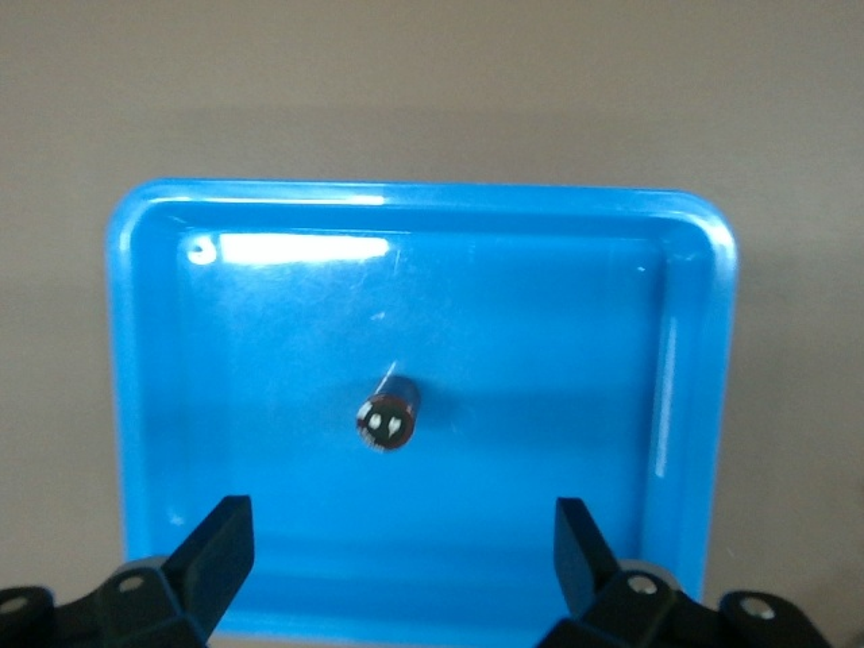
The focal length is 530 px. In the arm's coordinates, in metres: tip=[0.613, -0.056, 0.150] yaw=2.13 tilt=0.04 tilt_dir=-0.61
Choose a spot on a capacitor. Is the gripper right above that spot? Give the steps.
Capacitor: pixel (388, 413)
Spot straight below the gripper: (429, 407)
Offset right in the picture ≈ -0.018 m
Offset up in the picture ≈ 0.009 m
Picture right, in the arm's axes = (cos(yaw), sin(yaw)) = (cos(2.13), sin(2.13)) = (-0.531, 0.848)
Picture up, in the arm's axes = (-sin(yaw), cos(yaw)) = (-0.848, -0.531)
Move = offset right × picture right + offset up × picture up = -0.018 × (-0.531, 0.848) + 0.009 × (-0.848, -0.531) = (0.002, -0.020) m
Target = tip + move = (0.613, -0.056) + (0.002, -0.020) = (0.615, -0.076) m
Length of the move = √(0.002² + (-0.020)²) = 0.02010 m
Lined up (within 0.02 m)? 0.02010 ≥ 0.02, so no
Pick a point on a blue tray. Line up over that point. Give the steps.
Blue tray: pixel (404, 196)
Spot straight below the gripper: (429, 407)
Offset right in the picture ≈ -0.008 m
Offset up in the picture ≈ 0.119 m
Picture right, in the arm's axes = (cos(yaw), sin(yaw)) = (cos(2.13), sin(2.13)) = (-0.531, 0.848)
Picture up, in the arm's axes = (-sin(yaw), cos(yaw)) = (-0.848, -0.531)
Move = offset right × picture right + offset up × picture up = -0.008 × (-0.531, 0.848) + 0.119 × (-0.848, -0.531) = (-0.097, -0.070) m
Target = tip + move = (0.613, -0.056) + (-0.097, -0.070) = (0.516, -0.126) m
Length of the move = √((-0.097)² + (-0.070)²) = 0.120 m
Lined up to begin with (within 0.02 m)? 0.120 ≥ 0.02, so no
